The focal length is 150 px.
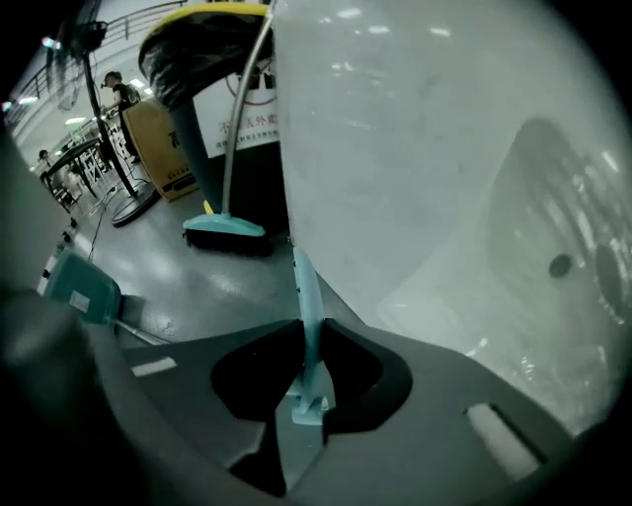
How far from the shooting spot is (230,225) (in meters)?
0.340

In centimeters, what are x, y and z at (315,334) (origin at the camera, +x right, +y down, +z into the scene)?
(-0.1, 6.1, 9.7)

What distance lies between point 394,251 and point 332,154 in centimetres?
13.5

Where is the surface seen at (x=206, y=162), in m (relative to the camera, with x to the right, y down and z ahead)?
(-0.226, -0.178, 0.241)

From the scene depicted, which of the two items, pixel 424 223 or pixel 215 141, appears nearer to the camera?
pixel 424 223

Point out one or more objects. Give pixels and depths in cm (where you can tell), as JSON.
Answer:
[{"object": "white panel", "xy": [414, 148], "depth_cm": 9.1}, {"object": "teal grip", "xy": [304, 297]}]

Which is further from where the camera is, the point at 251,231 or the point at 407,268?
the point at 251,231

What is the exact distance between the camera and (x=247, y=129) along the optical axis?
0.786ft

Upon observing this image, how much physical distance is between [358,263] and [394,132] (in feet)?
0.578

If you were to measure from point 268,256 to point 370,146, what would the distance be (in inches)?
14.22

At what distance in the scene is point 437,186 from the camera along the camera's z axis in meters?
0.092

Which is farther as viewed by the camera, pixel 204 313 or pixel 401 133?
pixel 204 313

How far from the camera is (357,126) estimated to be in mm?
115

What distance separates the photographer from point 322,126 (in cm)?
14.4

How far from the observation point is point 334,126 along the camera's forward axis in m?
0.132

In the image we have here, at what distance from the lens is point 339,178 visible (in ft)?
0.560

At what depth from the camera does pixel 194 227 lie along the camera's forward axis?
0.348 meters

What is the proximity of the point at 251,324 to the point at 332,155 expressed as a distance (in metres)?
0.348
